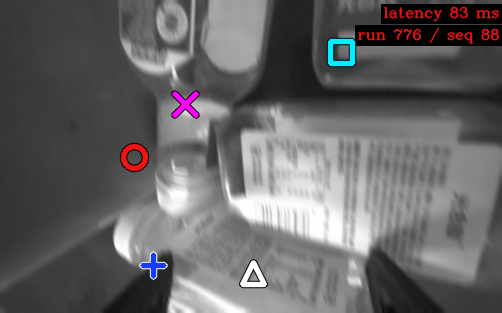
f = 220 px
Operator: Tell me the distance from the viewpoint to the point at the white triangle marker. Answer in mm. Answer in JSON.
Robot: {"value_mm": 101}
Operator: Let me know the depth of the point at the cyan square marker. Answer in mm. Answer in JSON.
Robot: {"value_mm": 78}
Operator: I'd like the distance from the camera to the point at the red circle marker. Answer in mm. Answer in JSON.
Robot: {"value_mm": 127}
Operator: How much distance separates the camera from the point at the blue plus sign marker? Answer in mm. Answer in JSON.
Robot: {"value_mm": 89}
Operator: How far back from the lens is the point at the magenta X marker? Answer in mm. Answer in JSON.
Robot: {"value_mm": 111}
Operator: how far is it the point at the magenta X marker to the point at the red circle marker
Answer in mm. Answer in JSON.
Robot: {"value_mm": 44}
